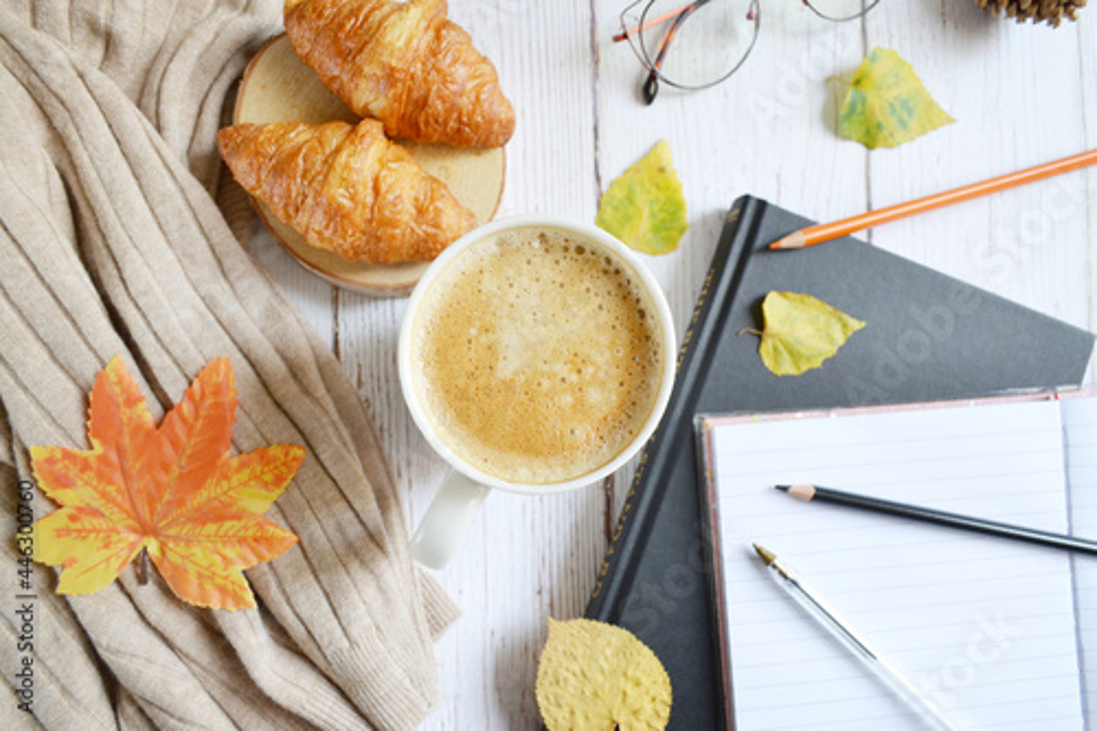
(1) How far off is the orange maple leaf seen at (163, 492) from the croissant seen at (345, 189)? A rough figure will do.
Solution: My estimate is 0.13 meters.
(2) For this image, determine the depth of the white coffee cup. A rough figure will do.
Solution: 0.40 meters from the camera.
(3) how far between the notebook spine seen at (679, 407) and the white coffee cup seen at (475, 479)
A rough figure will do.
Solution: Just about 0.10 meters.
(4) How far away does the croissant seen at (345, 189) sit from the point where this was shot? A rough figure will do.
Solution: Somewhere near 0.42 meters.
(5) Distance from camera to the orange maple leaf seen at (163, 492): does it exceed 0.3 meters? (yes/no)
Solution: yes
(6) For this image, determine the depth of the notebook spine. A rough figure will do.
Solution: Its depth is about 0.45 meters.
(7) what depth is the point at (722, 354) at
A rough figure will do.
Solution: About 0.46 meters.
